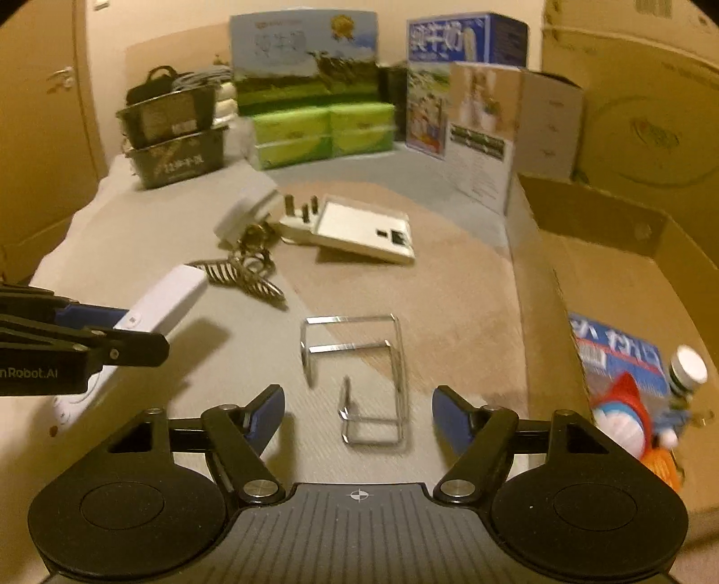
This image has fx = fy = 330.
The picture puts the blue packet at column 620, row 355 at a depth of 0.145 m.
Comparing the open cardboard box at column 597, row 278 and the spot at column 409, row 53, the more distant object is the spot at column 409, row 53.
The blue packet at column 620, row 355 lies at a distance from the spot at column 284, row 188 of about 0.427 m.
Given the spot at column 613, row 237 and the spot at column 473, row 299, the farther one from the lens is the spot at column 613, row 237.
